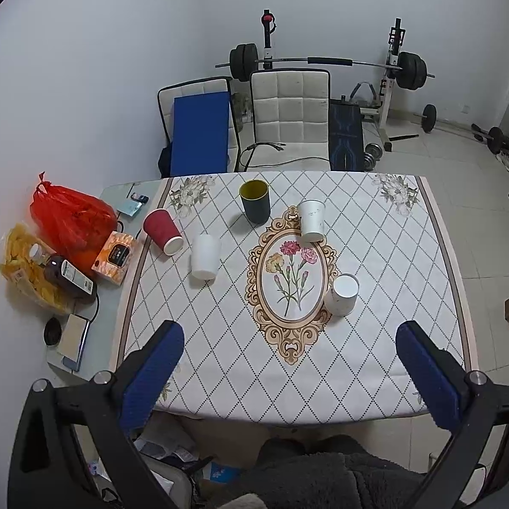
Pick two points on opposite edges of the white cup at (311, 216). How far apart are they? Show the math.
Real size ≈ 10.9 cm
Edge pixels: (311, 199), (311, 243)
Apparent size = 243 − 199 = 44 px
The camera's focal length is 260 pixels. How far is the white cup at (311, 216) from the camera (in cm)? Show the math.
Depth = focal length × real size / apparent size = 260 × 10.9 / 44 = 64.4 cm
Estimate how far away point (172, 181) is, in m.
0.819
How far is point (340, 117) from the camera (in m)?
1.929
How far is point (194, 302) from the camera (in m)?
0.586
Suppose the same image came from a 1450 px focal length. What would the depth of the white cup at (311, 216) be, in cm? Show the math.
Depth = focal length × real size / apparent size = 1450 × 10.9 / 44 = 359.2 cm
